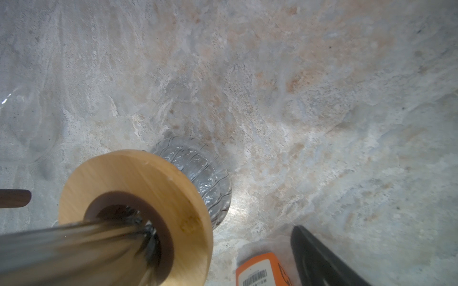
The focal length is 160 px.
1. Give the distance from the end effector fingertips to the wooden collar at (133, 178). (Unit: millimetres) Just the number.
55
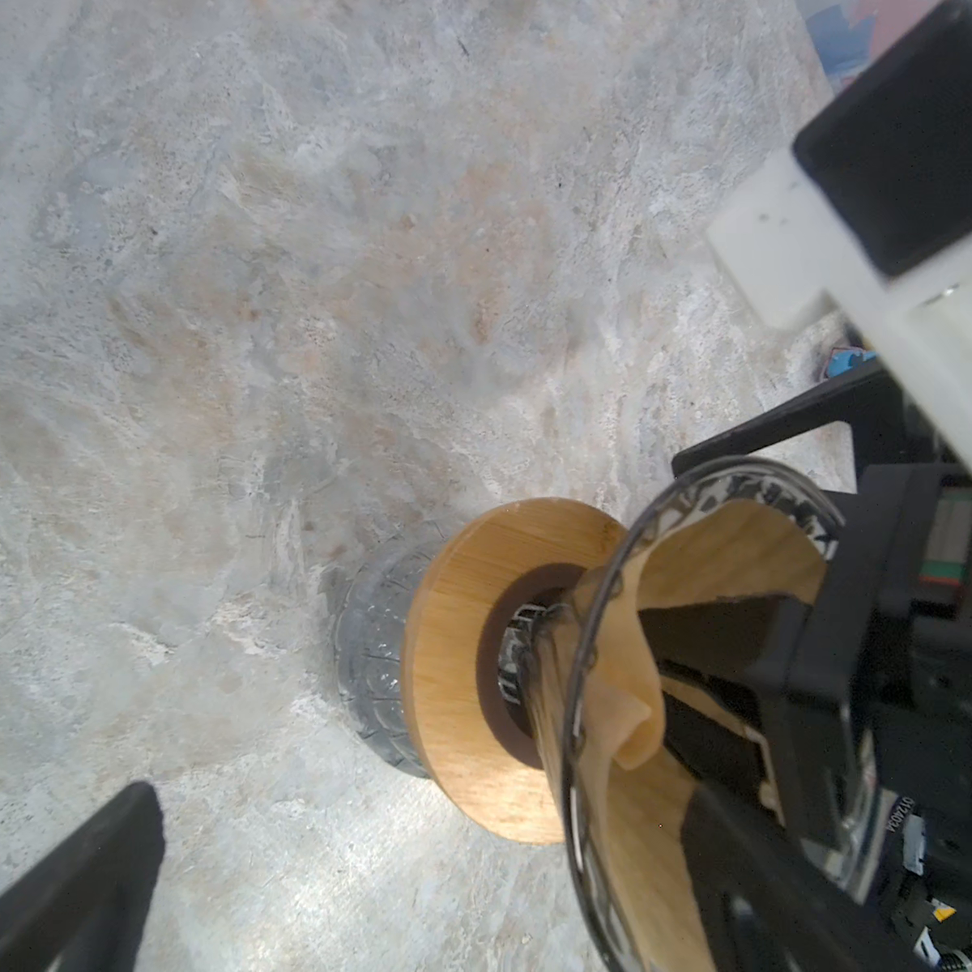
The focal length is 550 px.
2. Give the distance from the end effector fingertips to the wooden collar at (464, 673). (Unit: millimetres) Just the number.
68
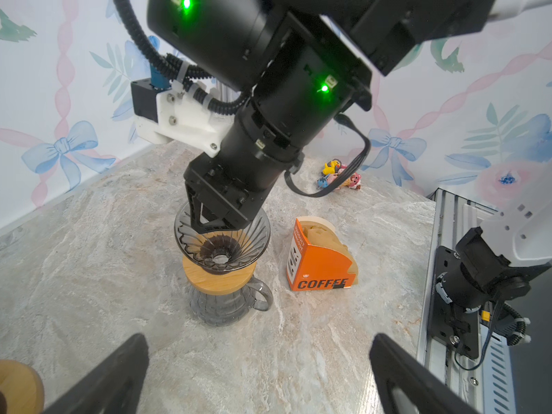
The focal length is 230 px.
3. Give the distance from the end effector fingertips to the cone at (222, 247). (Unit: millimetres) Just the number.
246
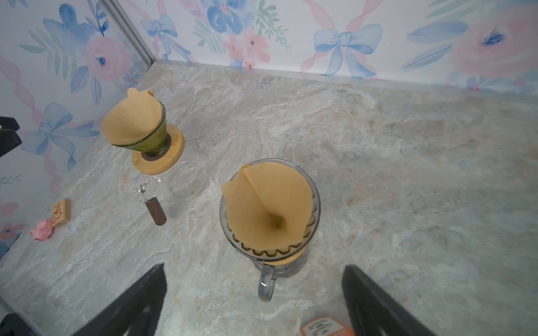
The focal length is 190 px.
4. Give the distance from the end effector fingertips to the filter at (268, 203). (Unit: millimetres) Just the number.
161
